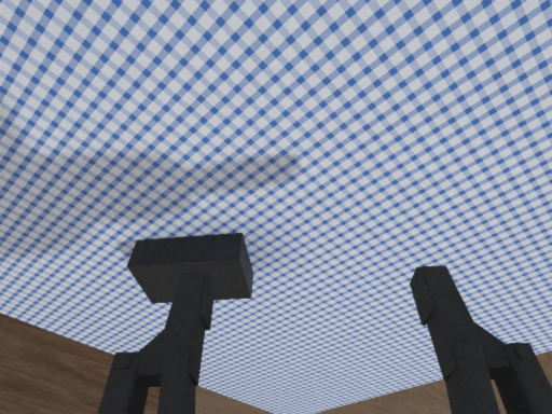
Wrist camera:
Need to know the nearer one: the point at x=161, y=243 or the point at x=33, y=119. Reply in plain English.
I'd say the point at x=33, y=119.

Need to know the nearer one: the box seen at x=192, y=256 or the point at x=44, y=76. Reply in plain English.
I'd say the point at x=44, y=76.

Need to know the nearer one: the point at x=311, y=99 or the point at x=54, y=273. Reply in plain English.
I'd say the point at x=311, y=99.

